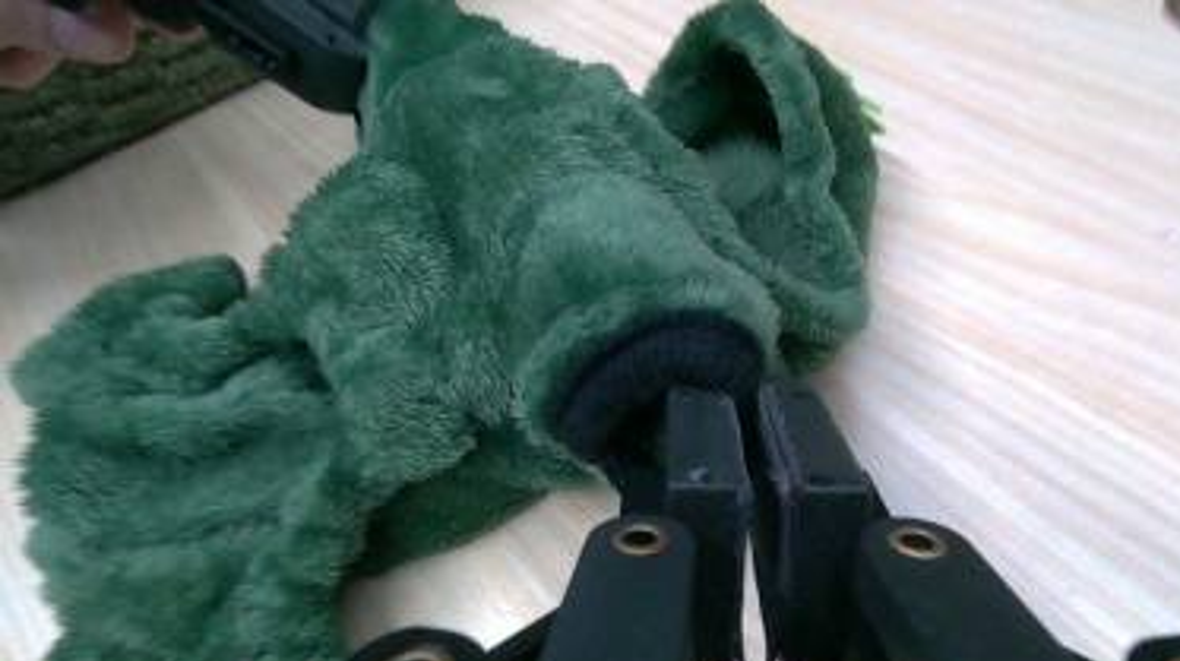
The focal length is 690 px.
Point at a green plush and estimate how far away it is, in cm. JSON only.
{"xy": [574, 245], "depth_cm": 12.1}
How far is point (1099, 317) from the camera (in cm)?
19.0
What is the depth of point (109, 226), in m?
0.272
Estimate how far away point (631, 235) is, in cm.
11.7
